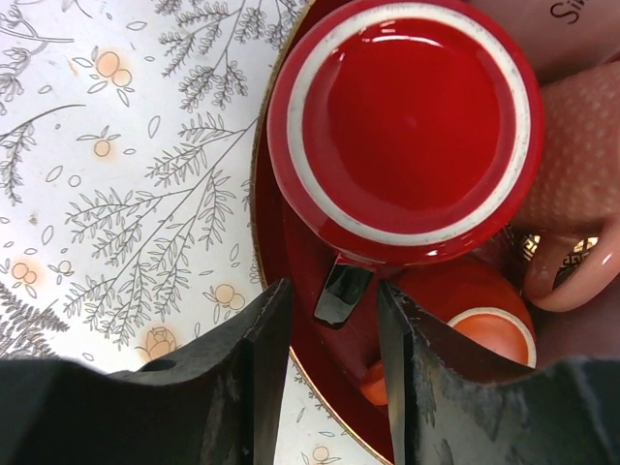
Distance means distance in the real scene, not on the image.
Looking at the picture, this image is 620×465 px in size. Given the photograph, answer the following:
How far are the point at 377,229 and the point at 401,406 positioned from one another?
47 mm

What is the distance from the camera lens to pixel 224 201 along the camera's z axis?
216 mm

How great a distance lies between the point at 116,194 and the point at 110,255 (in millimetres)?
32

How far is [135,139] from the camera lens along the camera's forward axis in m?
0.219

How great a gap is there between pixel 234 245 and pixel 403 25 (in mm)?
136

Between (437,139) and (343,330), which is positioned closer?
(437,139)

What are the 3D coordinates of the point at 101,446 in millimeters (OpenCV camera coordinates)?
(-19, 19, 39)

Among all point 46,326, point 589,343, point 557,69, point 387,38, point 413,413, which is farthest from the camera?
point 46,326

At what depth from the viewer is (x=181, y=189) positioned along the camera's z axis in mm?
218

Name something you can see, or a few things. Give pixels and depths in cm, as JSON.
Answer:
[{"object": "pink mug", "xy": [601, 145], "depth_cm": 11.8}, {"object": "orange cup", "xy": [463, 300], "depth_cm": 15.3}, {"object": "red plate", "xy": [294, 248], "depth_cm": 20.8}, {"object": "red mug", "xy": [404, 126], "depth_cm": 11.8}]

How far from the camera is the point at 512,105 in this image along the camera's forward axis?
0.113 meters

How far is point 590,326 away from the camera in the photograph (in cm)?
15.0

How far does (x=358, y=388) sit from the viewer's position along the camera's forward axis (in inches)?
8.12

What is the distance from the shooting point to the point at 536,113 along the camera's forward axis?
114 mm

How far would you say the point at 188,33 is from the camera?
21.4 cm

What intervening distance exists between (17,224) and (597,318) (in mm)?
274

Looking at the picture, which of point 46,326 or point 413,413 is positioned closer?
point 413,413

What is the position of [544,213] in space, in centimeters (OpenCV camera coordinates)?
(9.1, -0.7, 15.6)
